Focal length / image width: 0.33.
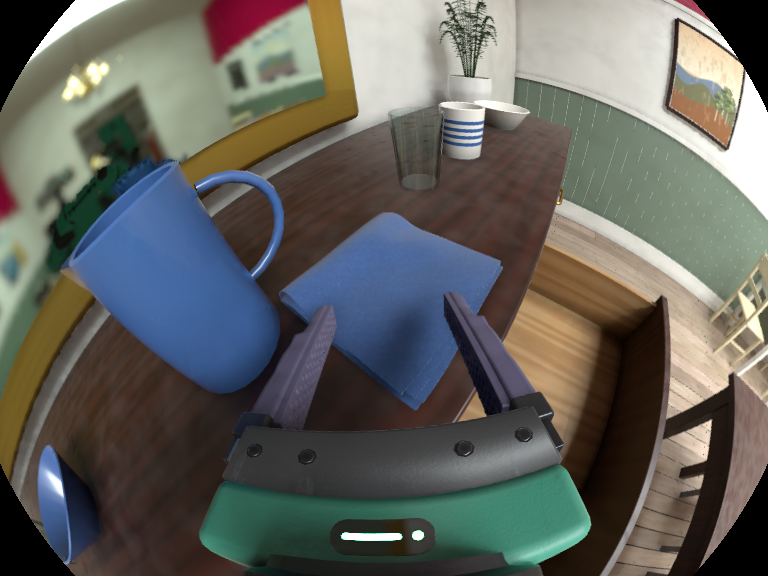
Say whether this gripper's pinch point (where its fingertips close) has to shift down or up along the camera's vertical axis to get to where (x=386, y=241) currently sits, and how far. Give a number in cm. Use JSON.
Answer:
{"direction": "up", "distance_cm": 6.2}

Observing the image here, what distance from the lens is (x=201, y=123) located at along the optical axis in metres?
0.25

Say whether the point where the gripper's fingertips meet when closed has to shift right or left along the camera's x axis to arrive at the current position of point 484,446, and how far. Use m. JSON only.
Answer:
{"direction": "right", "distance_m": 0.020}

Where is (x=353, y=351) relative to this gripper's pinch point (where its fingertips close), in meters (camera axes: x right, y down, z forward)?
(-0.027, 0.034, 0.022)

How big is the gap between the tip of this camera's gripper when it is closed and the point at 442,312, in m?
0.06

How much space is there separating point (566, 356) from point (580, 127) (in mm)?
1984

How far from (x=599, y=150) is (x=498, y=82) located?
3.180 ft

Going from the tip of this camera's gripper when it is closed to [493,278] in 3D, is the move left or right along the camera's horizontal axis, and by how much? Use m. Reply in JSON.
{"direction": "right", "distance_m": 0.100}

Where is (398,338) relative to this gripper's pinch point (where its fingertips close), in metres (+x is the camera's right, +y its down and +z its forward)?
(0.008, 0.024, 0.026)

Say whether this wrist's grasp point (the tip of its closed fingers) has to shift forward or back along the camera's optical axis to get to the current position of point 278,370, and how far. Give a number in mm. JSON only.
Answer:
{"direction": "back", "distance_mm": 67}

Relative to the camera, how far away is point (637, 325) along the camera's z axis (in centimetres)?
29.1

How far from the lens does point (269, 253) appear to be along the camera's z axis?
212mm

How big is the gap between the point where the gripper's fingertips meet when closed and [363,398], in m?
0.07

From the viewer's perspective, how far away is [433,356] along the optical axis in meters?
0.18

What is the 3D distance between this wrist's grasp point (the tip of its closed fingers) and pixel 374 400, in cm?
6.7

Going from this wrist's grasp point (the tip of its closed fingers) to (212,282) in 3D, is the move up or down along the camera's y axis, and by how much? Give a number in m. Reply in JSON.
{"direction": "up", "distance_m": 0.018}

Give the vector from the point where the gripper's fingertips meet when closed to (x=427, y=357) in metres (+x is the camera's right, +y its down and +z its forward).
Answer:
(0.029, 0.036, 0.013)

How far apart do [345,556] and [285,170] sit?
560 mm

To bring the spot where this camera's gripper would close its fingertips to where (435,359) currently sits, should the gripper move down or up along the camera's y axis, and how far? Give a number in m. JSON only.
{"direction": "down", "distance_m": 0.038}

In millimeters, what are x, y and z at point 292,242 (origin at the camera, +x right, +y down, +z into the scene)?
(-113, -56, 296)
